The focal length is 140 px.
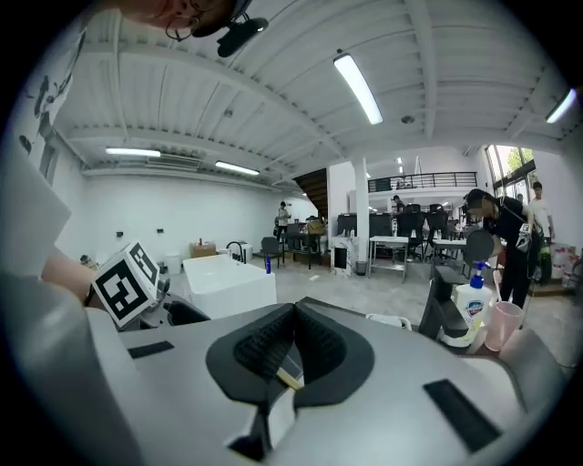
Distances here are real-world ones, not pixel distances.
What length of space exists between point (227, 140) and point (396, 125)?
137.93 inches

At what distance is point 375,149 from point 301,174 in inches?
85.06

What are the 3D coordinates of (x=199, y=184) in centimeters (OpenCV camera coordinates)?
(-304.0, -159.8, 375.8)

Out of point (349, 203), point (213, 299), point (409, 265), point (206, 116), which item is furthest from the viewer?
point (349, 203)

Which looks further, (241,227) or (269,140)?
(241,227)

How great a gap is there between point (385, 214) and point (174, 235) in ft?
18.623

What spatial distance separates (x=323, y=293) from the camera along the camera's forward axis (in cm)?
212.8

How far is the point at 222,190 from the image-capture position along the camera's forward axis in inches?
169.51

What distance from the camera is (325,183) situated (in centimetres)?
424.0

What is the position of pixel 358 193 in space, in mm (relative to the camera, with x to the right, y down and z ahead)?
(1469, -937, 2928)

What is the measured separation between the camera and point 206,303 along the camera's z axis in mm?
915

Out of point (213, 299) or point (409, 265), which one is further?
point (409, 265)

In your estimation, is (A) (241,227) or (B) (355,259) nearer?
(B) (355,259)

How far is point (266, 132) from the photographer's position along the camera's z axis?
2.410 meters

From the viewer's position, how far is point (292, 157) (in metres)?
3.546

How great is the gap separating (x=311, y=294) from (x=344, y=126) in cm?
314.1

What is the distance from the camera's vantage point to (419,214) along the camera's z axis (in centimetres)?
220.6

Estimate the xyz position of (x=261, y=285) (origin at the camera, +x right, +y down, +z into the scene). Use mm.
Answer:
(-322, 510, 1307)

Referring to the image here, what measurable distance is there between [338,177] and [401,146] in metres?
1.963

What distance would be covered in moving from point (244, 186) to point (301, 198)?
91.63 inches

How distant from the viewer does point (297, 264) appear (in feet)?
12.584

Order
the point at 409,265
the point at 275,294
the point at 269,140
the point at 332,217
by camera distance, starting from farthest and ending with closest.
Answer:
the point at 332,217, the point at 269,140, the point at 409,265, the point at 275,294

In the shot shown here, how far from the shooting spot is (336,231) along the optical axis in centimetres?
383.4
